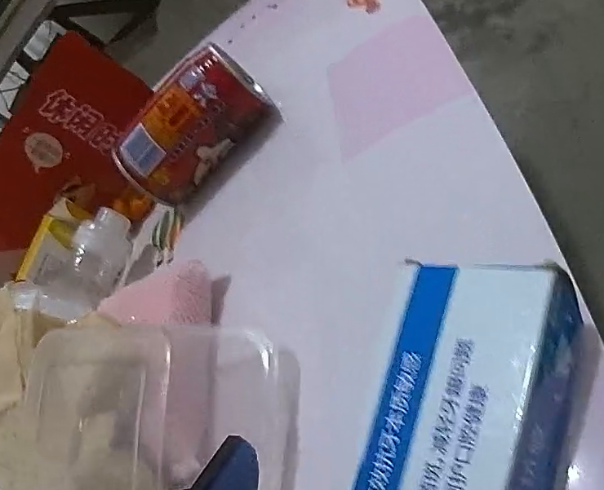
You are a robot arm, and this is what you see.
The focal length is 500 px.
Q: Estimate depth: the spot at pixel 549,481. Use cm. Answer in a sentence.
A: The distance from the camera to the spot at pixel 549,481 is 11.0 cm.
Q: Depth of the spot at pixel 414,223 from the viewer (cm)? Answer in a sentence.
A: Looking through the camera, the spot at pixel 414,223 is about 19.5 cm away.
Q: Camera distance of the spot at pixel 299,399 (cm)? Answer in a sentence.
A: The camera is separated from the spot at pixel 299,399 by 18.9 cm.
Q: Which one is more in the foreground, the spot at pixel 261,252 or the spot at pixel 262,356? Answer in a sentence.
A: Out of the spot at pixel 261,252 and the spot at pixel 262,356, closest to the camera is the spot at pixel 262,356.
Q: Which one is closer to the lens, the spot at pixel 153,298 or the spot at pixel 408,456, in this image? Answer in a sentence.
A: Of the spot at pixel 153,298 and the spot at pixel 408,456, nearest the camera position is the spot at pixel 408,456.
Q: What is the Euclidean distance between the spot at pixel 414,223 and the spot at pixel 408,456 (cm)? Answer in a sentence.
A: In the real scene, the spot at pixel 414,223 and the spot at pixel 408,456 are separated by 10.5 cm, point to point.
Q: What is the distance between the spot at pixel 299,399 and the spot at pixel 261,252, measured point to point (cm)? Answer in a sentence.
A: The distance of the spot at pixel 299,399 from the spot at pixel 261,252 is about 8.5 cm.
